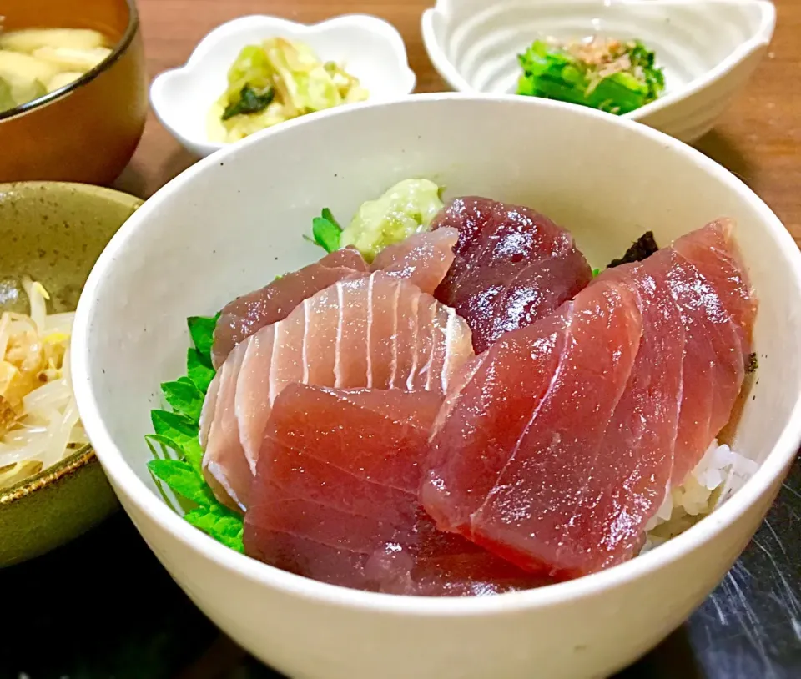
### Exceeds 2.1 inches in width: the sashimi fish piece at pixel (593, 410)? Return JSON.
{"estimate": false}

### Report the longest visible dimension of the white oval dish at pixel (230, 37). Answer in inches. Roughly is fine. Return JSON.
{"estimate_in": 3}

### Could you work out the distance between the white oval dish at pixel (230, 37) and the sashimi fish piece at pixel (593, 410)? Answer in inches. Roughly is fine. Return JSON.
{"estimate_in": 10}

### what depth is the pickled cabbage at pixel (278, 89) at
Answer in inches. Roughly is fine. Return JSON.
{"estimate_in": 15}

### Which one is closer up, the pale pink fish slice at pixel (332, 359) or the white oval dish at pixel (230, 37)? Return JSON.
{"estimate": "pale pink fish slice"}

